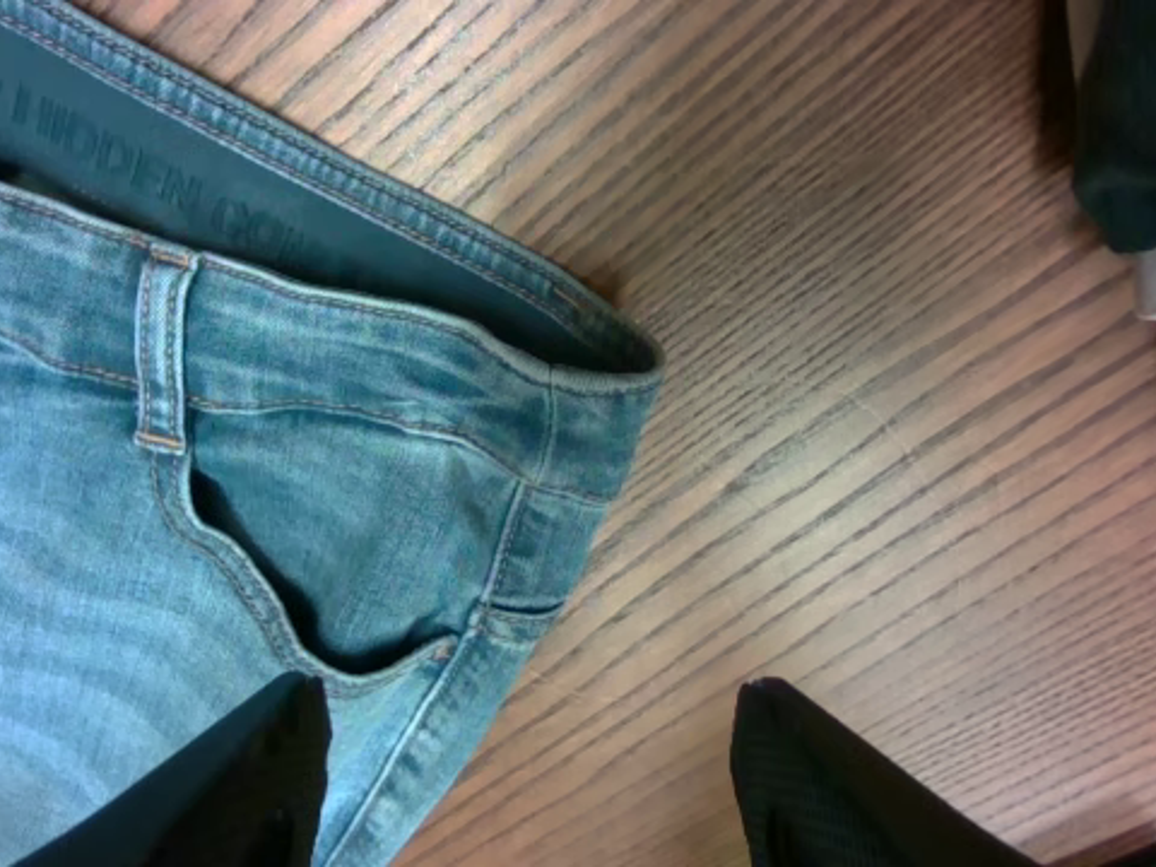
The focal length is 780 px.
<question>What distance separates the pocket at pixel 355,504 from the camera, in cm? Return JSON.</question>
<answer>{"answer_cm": 20.1}</answer>
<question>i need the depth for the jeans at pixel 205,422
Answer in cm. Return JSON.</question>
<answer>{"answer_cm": 19.3}</answer>
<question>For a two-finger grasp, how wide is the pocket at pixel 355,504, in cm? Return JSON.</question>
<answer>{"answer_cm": 8.2}</answer>
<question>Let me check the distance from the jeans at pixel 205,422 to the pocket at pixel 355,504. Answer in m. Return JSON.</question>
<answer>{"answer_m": 0.042}</answer>
